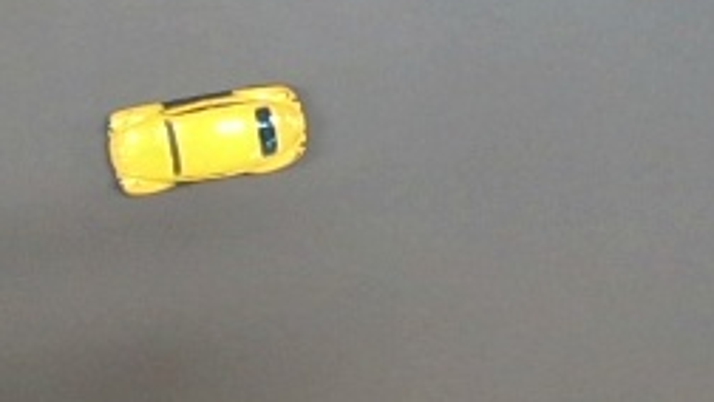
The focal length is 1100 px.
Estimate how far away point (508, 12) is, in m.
0.590
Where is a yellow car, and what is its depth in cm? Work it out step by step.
Location: (225, 134)
Endpoints: (112, 155), (304, 121)
Size in pixels = sqrt((304 - 112)^2 + (155 - 121)^2) = 195 px
Actual size: about 10.2 cm
Distance from the camera = focal length * actual size / size in pixels = 1100 * 10.2 / 195 = 57.5 cm
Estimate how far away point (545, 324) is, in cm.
61.6
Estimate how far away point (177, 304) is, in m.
0.619
